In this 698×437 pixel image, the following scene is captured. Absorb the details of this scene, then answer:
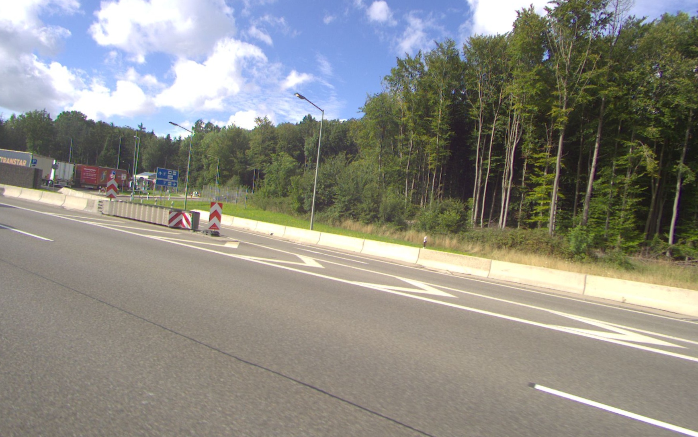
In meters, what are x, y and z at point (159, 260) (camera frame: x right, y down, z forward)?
(-4.57, 0.98, 9.65)

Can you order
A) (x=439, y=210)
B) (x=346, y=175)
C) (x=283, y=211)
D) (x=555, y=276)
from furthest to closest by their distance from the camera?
1. (x=283, y=211)
2. (x=346, y=175)
3. (x=439, y=210)
4. (x=555, y=276)

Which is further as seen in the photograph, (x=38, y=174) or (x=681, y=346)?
(x=38, y=174)

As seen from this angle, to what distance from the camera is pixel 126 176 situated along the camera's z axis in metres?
67.4

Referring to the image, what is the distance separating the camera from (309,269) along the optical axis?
1176 cm

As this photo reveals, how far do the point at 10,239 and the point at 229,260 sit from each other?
528cm

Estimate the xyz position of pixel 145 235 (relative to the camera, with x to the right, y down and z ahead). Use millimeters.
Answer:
(-7825, 632, 15417)

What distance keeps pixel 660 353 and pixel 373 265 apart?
10136mm

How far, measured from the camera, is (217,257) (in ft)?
38.5

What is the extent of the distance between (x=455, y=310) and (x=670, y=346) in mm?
3896

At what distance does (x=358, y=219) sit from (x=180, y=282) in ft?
113

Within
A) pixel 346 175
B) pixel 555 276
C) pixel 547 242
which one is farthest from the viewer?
pixel 346 175

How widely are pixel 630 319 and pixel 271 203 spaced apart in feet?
144

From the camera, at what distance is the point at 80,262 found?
8207 millimetres

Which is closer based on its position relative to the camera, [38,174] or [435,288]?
[435,288]

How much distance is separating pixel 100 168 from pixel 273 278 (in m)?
71.9

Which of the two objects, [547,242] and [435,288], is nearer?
[435,288]

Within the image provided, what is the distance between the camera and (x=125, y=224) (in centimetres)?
1962

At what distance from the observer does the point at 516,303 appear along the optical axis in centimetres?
1010

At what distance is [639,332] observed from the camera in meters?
8.25

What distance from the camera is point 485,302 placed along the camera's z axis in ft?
31.3

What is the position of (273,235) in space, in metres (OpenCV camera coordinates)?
(-5.01, 1.10, 26.45)

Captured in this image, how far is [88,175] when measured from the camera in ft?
222
